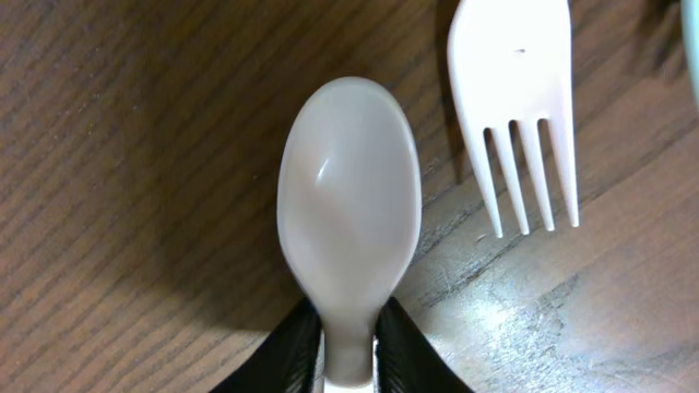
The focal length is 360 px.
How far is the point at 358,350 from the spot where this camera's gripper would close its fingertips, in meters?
0.01

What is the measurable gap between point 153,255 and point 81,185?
2.5cm

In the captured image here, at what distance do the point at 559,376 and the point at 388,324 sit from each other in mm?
60

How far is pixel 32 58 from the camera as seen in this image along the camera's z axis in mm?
82

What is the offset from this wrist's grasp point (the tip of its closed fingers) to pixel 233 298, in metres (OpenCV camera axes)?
(-0.031, -0.006, 0.002)

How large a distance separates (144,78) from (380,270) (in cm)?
7.2

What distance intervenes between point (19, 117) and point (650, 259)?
162 mm

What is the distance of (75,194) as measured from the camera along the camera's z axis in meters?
0.09

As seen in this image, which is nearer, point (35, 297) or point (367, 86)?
point (367, 86)

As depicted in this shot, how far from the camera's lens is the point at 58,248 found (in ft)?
0.31

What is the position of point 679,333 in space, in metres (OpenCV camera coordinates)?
(0.090, 0.038, 0.095)

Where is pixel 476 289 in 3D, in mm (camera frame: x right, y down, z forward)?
(35, 25, 94)

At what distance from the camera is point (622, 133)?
0.08 m

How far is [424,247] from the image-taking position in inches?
3.59

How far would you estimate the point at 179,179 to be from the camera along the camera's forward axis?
8.9 cm

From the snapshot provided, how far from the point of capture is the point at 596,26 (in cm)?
7.7

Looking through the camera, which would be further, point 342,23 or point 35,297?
point 35,297

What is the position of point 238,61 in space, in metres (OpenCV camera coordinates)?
(-0.025, -0.031, 0.081)

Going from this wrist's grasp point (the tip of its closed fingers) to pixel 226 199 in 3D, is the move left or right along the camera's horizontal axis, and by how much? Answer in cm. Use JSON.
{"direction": "left", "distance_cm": 3.0}

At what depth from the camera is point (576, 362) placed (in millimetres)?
99

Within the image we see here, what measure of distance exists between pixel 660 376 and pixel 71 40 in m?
0.17

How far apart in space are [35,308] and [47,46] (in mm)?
72

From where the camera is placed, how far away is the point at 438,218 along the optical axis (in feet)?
0.29

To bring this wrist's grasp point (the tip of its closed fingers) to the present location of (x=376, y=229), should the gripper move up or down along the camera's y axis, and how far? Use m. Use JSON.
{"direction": "up", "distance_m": 0.027}
